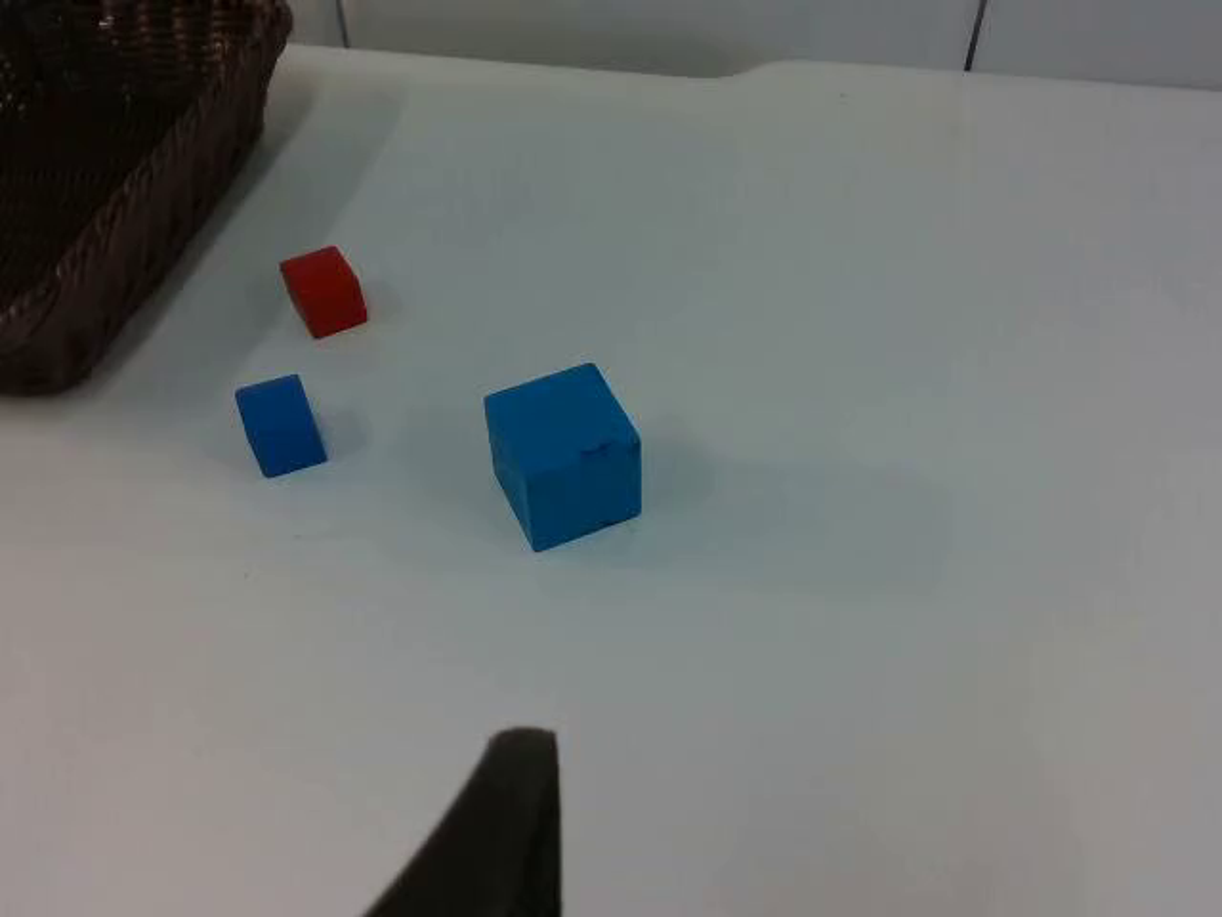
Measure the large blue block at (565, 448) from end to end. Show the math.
Actual size ≈ 6.8 cm
Edges: (541, 376), (593, 532)
Apparent size = √((593 − 541)² + (532 − 376)²) = 164 px
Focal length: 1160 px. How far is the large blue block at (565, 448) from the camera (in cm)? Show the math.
Distance = focal length × actual size ÷ apparent size = 1160 × 6.8 ÷ 164 = 48.1 cm
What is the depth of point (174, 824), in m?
0.409
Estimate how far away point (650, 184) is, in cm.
65.2
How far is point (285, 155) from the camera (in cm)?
67.3
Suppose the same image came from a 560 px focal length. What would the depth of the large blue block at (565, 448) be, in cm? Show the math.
Distance = focal length × actual size ÷ apparent size = 560 × 6.8 ÷ 164 = 23.2 cm
